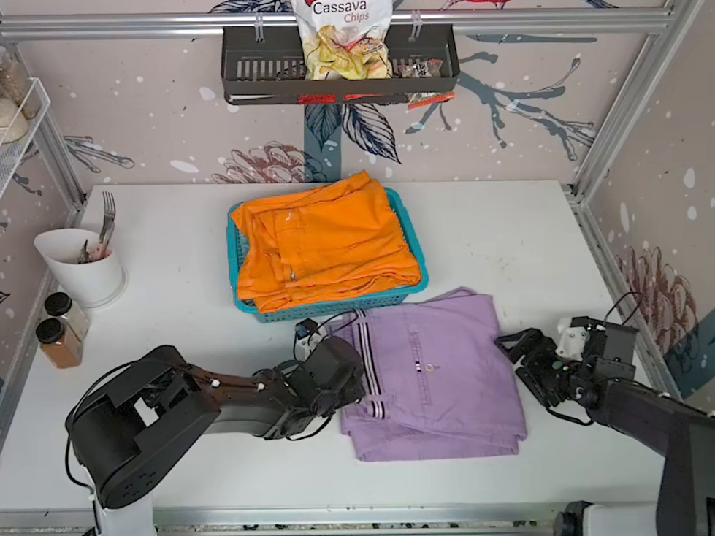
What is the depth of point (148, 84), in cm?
107.8
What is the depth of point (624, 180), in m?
1.178
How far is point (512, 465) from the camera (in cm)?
85.6
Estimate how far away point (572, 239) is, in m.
1.159
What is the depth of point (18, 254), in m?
1.052
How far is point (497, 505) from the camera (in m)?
0.848
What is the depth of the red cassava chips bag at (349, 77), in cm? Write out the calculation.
True size ~ 14.2 cm
Endpoints: (307, 81), (391, 73)
Apparent size = sqrt((391 - 307)**2 + (81 - 73)**2) = 84 px
Focal length ~ 530 px
Distance = focal length * true size / apparent size = 530 * 14.2 / 84 = 89.6 cm
